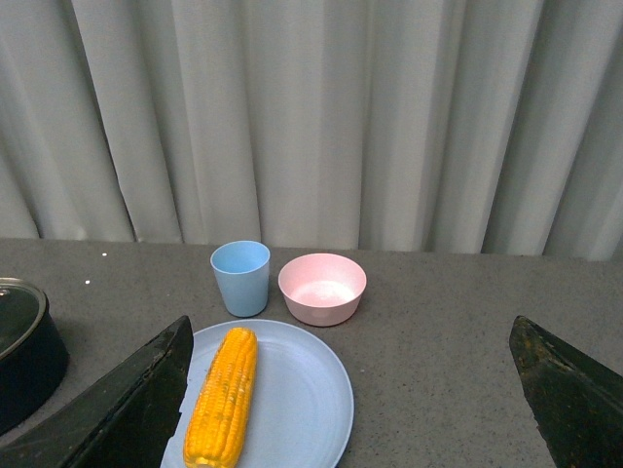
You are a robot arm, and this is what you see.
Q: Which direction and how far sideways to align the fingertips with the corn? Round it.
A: Left 9 cm
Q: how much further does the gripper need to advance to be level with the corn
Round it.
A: 16 cm
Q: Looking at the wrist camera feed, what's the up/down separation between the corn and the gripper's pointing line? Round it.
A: Down 24 cm
